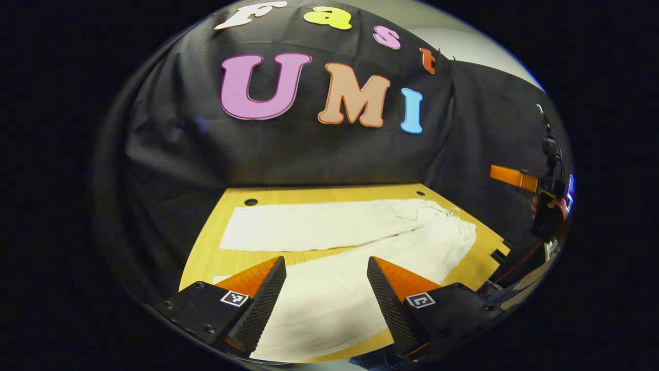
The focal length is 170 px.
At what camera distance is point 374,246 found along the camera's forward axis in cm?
40.1

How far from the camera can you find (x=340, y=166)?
69.7 cm

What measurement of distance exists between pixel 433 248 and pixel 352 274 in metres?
0.25

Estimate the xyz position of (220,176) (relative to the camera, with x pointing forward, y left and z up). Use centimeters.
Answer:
(57.8, 45.7, 5.8)

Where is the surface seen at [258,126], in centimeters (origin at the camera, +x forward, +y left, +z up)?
(50.6, 25.0, 24.9)

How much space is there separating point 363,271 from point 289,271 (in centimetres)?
16.4

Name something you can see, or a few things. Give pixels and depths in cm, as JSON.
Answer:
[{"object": "white cloth trousers", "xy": [329, 232], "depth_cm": 45.9}]

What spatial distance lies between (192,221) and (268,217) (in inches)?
15.36

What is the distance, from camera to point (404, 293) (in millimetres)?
78

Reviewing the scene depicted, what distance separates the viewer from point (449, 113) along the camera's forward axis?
0.60 metres

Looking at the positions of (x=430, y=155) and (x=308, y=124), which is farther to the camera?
(x=430, y=155)

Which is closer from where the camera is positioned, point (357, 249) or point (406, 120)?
point (357, 249)

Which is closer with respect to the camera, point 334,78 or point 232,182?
point 334,78

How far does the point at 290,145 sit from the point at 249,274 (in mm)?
559

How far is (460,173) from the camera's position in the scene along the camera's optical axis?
68.5cm

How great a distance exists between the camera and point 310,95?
490 millimetres

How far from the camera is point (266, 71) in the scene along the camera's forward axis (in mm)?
389

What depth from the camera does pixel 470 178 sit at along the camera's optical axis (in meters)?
0.64
